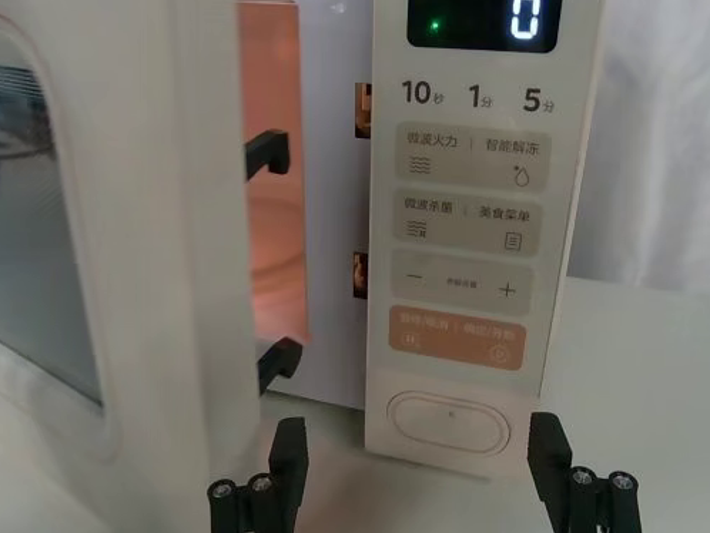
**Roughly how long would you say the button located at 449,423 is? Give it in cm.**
5.7 centimeters

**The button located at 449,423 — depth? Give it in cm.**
26.1 centimeters

